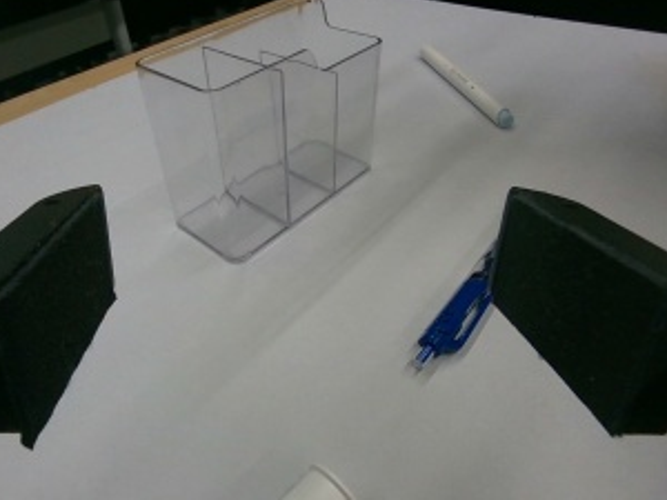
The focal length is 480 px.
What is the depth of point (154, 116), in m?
0.245
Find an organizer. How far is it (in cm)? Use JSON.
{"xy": [259, 92], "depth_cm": 22.0}
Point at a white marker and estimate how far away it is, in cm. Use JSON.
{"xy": [496, 114], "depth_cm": 35.3}
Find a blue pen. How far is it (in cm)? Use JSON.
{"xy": [441, 341], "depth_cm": 21.0}
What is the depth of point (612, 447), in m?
0.179
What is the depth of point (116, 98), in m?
0.446
